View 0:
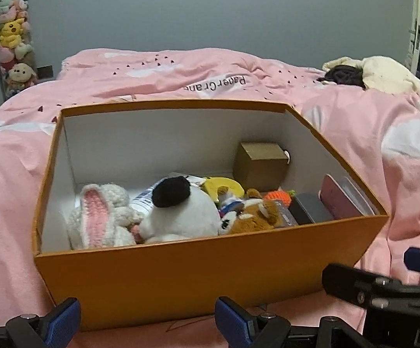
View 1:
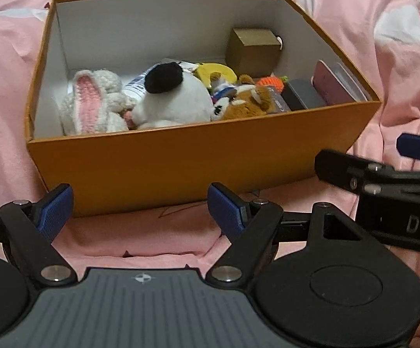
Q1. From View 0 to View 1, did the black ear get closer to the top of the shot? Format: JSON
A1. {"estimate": "yes"}

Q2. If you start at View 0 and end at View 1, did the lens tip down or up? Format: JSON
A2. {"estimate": "down"}

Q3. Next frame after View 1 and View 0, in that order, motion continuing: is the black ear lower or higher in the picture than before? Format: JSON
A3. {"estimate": "lower"}

